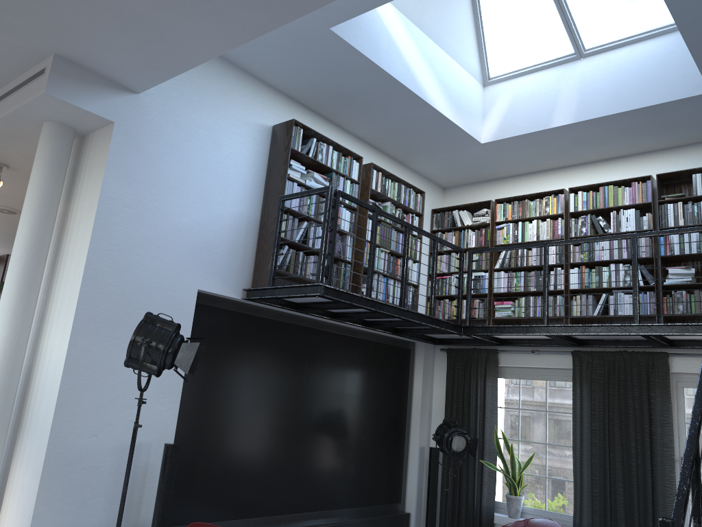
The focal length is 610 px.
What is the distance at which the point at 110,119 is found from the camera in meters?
4.60

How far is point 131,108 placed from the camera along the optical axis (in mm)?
4747

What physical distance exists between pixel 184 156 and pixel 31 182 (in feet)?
3.79

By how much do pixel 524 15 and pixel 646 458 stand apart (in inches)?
175

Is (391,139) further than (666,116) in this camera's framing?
Yes

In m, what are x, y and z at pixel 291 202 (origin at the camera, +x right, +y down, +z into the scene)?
(-0.55, -0.34, 5.59)

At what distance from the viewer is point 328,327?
6370 mm

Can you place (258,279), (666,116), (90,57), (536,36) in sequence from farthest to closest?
(536,36), (666,116), (258,279), (90,57)

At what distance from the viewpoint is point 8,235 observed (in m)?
8.89

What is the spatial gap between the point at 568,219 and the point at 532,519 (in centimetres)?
314

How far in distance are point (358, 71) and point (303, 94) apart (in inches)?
29.5

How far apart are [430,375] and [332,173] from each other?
2989 mm

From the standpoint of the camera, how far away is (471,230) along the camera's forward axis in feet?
24.7

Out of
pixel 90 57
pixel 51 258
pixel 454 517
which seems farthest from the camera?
pixel 454 517

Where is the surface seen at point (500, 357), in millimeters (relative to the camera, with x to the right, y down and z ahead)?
(1736, 1373, 7072)

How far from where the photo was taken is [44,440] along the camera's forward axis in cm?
406

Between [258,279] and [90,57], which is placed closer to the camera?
[90,57]

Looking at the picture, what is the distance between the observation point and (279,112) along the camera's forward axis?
5.98 m

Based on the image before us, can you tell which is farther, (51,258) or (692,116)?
(692,116)

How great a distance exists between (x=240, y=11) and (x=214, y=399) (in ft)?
10.5

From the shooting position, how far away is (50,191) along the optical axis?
4.61m

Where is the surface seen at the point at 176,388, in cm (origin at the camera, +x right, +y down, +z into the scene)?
(-138, 118, 480)

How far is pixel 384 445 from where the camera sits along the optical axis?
688cm
